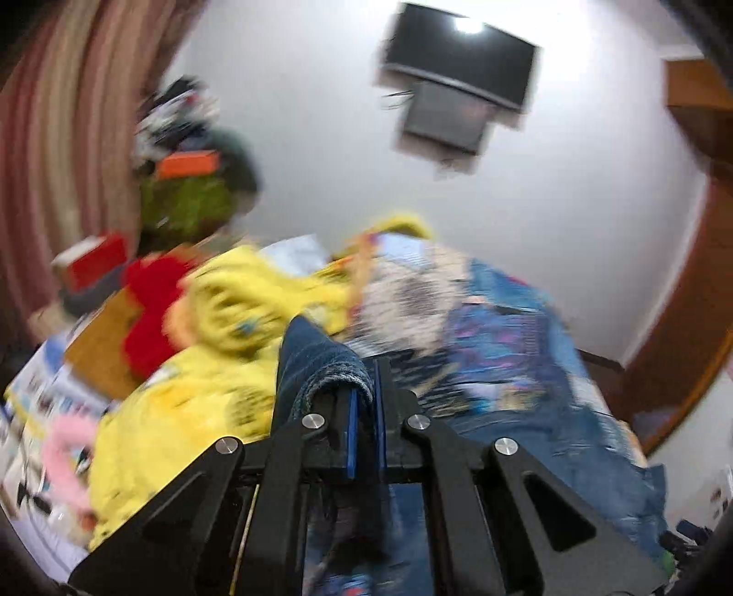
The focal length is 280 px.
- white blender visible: false
